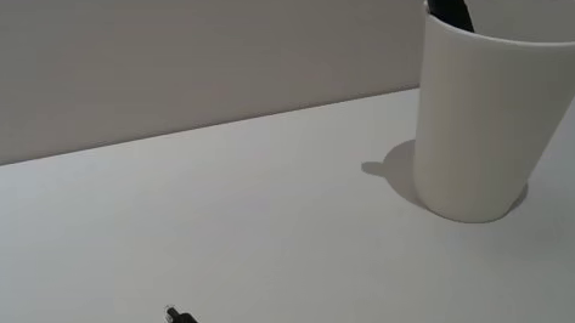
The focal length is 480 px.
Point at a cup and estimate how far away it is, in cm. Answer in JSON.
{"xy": [506, 109], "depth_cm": 22.8}
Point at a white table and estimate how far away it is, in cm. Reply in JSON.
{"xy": [50, 277], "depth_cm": 25.9}
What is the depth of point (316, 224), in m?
0.295
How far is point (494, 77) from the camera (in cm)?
21.7
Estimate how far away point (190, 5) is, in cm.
30.1
